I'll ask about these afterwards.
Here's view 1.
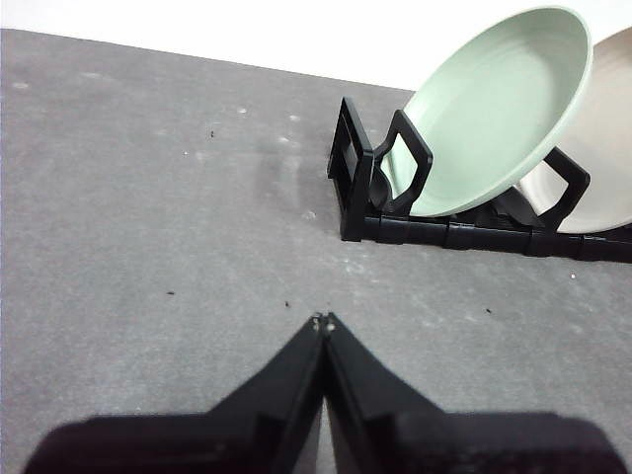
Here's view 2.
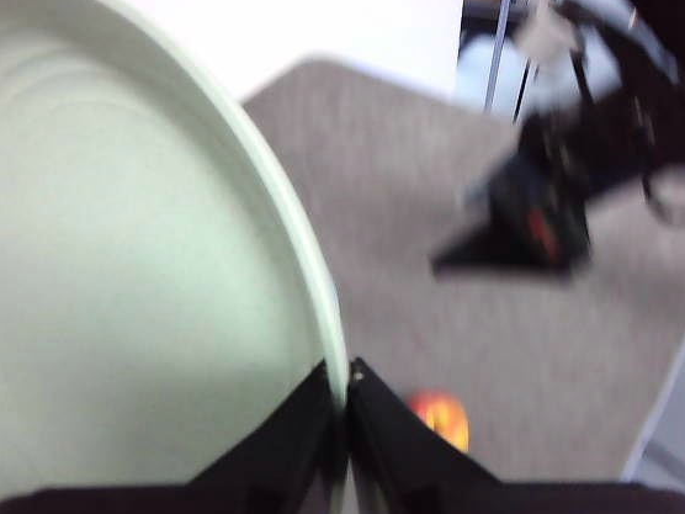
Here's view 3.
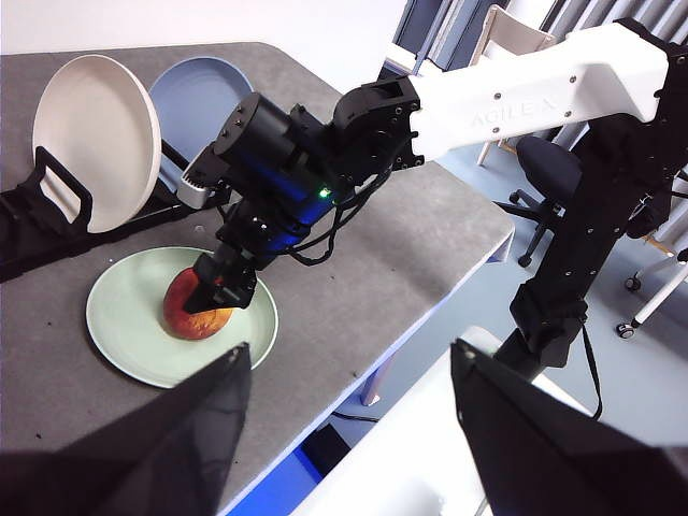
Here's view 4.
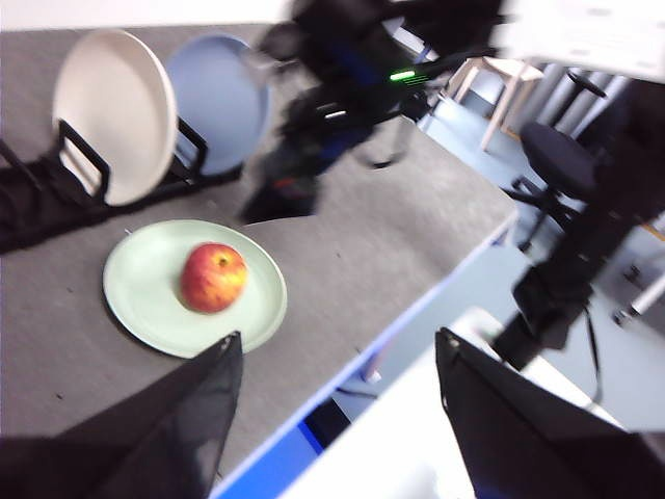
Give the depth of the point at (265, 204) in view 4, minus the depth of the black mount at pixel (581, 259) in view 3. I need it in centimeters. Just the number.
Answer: -8.8
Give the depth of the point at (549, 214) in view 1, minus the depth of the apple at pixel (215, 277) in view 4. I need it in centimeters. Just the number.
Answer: -12.4
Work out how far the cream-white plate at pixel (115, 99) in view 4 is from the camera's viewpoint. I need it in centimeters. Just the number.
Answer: 59.1
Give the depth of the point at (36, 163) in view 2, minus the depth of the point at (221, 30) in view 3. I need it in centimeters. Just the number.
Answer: -98.3
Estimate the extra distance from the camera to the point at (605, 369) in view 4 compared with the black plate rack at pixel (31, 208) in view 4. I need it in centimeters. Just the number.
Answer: 150.8
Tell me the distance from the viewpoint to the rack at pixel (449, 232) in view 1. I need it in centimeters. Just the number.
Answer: 37.8
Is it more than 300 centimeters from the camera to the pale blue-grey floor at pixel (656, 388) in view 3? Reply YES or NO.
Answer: NO.
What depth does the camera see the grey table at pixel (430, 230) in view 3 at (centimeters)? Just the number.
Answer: 89.7
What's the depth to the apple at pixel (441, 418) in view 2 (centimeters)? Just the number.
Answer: 55.4
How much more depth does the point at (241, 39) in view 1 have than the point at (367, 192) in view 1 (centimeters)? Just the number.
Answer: 33.8
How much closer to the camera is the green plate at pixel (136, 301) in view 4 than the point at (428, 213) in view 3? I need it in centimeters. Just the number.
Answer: 41.7
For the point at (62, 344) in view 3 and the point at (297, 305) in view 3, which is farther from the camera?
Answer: point at (297, 305) in view 3
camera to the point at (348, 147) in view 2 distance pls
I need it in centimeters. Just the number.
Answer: 94.6
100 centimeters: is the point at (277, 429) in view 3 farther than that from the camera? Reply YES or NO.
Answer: NO.
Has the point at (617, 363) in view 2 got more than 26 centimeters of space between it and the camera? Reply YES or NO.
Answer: YES.
